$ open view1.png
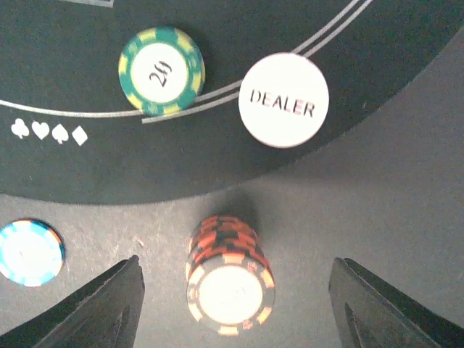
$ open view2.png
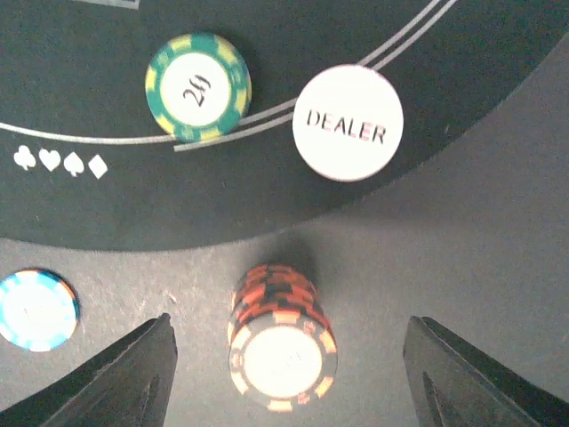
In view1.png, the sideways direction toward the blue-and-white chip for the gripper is left.
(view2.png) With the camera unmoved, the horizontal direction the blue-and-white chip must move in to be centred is right.
